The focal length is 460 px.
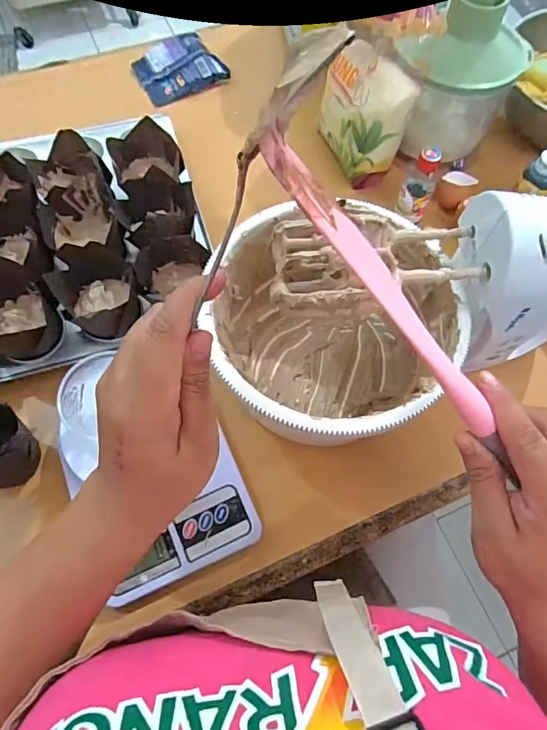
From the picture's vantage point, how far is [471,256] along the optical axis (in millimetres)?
359

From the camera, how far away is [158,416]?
210 millimetres

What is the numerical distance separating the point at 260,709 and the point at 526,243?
31.3 cm

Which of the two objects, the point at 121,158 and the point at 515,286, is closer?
the point at 515,286

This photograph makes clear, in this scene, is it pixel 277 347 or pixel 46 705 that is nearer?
pixel 46 705

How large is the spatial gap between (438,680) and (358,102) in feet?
1.66

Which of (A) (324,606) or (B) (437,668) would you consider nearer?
(B) (437,668)

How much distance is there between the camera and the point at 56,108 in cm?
60.4

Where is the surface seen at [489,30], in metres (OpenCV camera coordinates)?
(0.221, -0.343, 0.476)

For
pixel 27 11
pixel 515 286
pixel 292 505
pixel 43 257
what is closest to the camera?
pixel 515 286

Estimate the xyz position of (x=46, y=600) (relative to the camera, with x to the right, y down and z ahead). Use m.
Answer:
(-0.125, 0.129, 0.256)

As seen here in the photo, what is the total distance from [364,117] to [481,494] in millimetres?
407

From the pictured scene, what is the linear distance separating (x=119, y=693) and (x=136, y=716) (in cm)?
1.8

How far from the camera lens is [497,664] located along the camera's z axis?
0.25m

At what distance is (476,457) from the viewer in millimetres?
270

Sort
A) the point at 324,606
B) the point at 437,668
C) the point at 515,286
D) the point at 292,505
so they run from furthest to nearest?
the point at 292,505, the point at 515,286, the point at 324,606, the point at 437,668

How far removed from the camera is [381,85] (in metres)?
0.47

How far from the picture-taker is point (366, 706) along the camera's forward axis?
0.684ft

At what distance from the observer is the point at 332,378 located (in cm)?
44.9

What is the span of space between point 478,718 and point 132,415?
0.20 m

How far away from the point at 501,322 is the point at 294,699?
290mm

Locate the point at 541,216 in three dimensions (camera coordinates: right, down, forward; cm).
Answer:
(17.6, -9.7, 30.6)

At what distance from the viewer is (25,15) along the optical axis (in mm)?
1834
